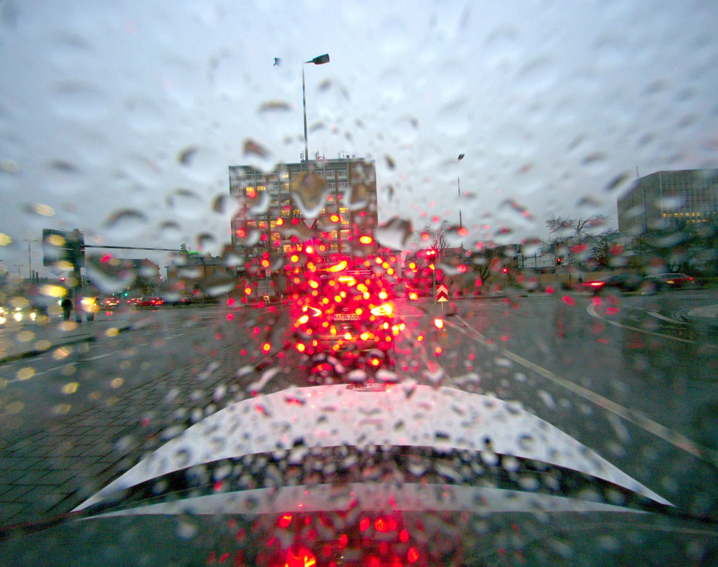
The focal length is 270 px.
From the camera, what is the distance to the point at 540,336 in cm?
711

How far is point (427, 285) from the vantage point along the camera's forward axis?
1259 cm

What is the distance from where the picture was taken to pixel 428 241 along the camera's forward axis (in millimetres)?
15559

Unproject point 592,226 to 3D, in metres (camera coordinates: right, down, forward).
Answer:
(37.92, -9.18, 44.61)

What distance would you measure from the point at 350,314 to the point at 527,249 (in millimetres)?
83064

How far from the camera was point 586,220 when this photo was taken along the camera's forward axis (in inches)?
1807

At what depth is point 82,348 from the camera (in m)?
7.99

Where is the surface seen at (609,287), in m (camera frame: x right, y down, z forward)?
(17.78, 0.37, 19.48)

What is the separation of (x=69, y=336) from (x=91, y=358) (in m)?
6.74

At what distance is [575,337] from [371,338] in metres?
5.88

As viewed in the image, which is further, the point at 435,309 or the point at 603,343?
the point at 435,309

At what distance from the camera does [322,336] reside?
473cm

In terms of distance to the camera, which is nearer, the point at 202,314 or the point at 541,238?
the point at 541,238

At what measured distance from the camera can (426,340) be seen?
12.4 m

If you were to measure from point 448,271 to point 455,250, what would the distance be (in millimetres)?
1012

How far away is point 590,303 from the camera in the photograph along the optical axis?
13448 mm

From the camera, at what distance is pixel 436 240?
1551cm

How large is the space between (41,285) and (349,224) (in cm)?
7520

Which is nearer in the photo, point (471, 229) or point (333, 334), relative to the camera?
point (333, 334)

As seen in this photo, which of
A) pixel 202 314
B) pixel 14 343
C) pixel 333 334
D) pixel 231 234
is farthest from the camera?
pixel 231 234

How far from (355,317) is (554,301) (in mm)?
14790

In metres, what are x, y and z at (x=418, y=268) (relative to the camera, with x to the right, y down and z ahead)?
(2.56, -0.60, 12.67)

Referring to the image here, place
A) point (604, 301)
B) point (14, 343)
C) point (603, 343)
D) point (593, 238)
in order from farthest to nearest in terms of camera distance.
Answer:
point (593, 238), point (604, 301), point (14, 343), point (603, 343)
